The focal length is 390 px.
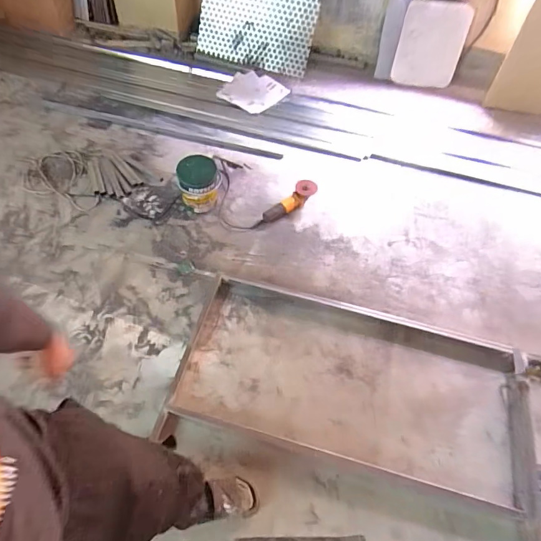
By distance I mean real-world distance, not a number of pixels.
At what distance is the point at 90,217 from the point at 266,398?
1.047 meters

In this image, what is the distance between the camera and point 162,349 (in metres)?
1.381

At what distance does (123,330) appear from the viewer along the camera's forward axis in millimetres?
1400

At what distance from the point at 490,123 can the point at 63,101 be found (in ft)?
7.052

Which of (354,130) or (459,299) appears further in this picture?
(354,130)

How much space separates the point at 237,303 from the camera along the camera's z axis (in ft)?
4.889

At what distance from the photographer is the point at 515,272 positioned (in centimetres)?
158.0

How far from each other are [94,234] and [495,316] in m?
1.608

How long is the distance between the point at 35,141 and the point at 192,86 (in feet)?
2.721

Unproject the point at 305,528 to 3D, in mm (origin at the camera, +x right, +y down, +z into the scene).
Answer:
(103, 759, 1134)

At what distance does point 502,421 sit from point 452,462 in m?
0.231

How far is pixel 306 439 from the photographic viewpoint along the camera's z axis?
1264 mm

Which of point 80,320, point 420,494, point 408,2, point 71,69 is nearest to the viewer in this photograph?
point 420,494

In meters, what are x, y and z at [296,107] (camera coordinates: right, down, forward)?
(0.128, -0.822, 1.959)

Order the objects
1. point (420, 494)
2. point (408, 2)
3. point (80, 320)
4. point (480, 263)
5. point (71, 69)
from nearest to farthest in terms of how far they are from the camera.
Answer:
point (420, 494)
point (80, 320)
point (480, 263)
point (408, 2)
point (71, 69)

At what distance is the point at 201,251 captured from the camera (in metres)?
1.609

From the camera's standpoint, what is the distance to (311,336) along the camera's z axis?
1413 millimetres

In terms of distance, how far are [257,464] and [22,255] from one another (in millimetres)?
1212

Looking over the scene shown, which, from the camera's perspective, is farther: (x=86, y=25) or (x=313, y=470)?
(x=86, y=25)

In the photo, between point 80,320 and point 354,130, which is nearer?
point 80,320

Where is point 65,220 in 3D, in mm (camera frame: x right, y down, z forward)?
(-869, -213, 1602)

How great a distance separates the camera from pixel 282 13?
6.813 ft

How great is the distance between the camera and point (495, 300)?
152.1cm
